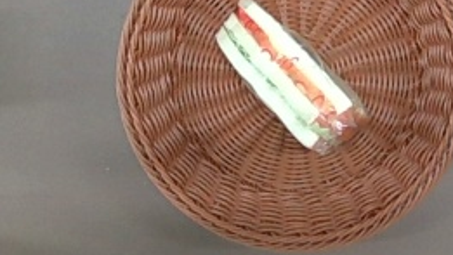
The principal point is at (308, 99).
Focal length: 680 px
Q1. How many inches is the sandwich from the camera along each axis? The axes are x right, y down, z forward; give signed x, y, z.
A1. (-0.5, -0.6, 20.1)

